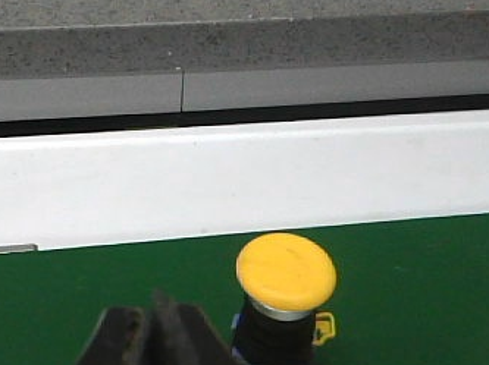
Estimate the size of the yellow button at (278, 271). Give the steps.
True span ≈ 3.6 cm
Opposite edges: (237, 271), (335, 271)
Apparent span = 335 - 237 = 98 px
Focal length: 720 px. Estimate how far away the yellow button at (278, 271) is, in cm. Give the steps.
Distance = focal length · true span / apparent span = 720 · 3.6 / 98 = 26.4 cm
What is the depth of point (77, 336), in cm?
34.7
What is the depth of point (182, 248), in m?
0.39
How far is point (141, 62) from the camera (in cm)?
53.5
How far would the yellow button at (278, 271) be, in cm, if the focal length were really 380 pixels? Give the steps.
Distance = focal length · true span / apparent span = 380 · 3.6 / 98 = 14.0 cm
